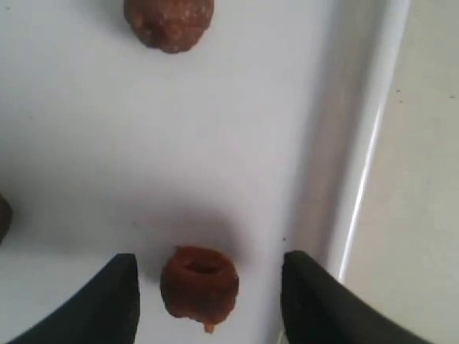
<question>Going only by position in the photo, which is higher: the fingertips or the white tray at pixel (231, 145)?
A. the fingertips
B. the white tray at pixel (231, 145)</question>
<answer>B.</answer>
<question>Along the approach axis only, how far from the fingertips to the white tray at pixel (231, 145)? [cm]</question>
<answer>2.7 cm</answer>
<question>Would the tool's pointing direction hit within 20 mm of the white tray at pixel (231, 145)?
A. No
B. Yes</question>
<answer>A.</answer>
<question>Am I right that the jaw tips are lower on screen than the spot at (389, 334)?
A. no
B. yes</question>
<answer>A.</answer>
